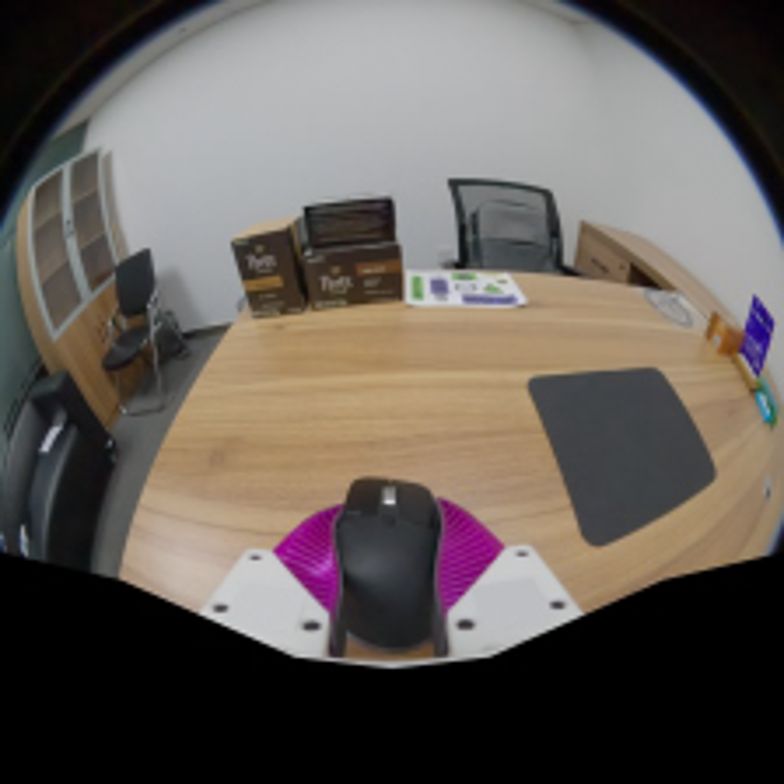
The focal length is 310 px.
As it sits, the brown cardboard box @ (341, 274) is nine centimetres tall.
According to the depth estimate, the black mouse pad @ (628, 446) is twenty-five centimetres from the camera.
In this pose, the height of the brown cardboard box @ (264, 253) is fourteen centimetres.
